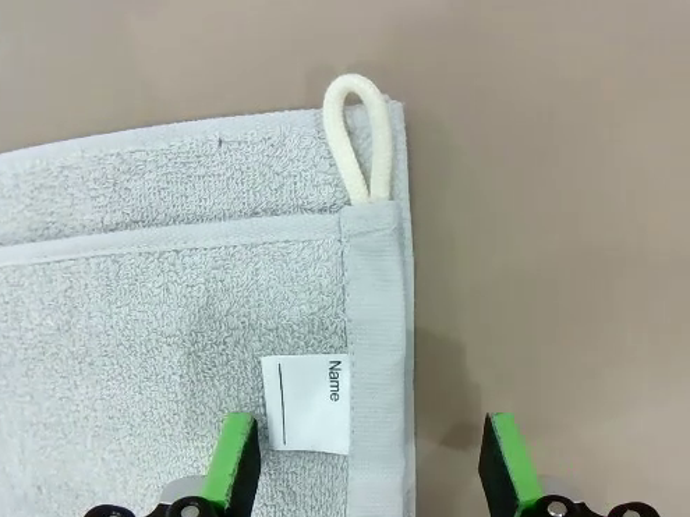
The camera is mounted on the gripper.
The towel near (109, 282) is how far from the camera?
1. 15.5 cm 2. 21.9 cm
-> 1.
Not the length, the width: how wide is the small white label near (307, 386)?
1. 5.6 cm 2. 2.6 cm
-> 2.
